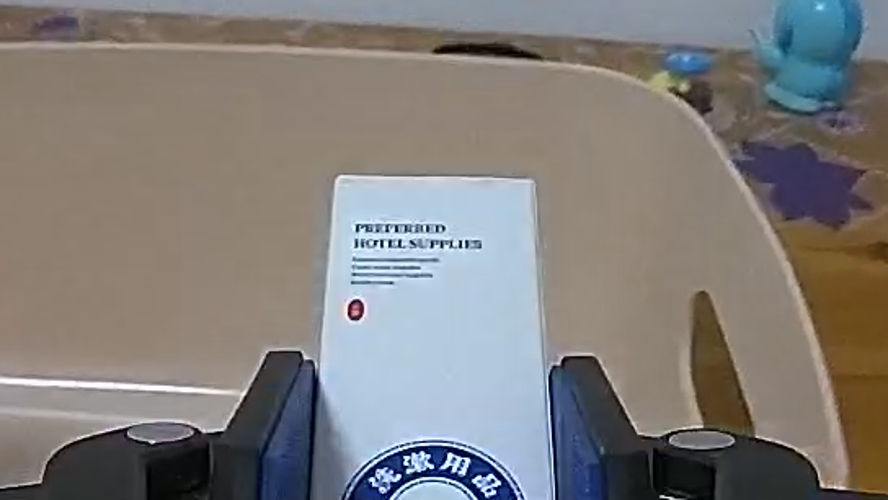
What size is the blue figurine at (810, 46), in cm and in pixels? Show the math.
Physical span ≈ 5.8 cm
Opposite edges: (780, 1), (844, 97)
Apparent span = sqrt((844 - 780)^2 + (97 - 1)^2) = 115 px
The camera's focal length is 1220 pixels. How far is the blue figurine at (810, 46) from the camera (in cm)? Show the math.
Depth = focal length * physical span / apparent span = 1220 * 5.8 / 115 = 61.5 cm
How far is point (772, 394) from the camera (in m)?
0.232
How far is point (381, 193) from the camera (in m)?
0.163
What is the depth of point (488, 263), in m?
0.154
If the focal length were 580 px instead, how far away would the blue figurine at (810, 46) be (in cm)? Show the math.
Depth = focal length * physical span / apparent span = 580 * 5.8 / 115 = 29.3 cm
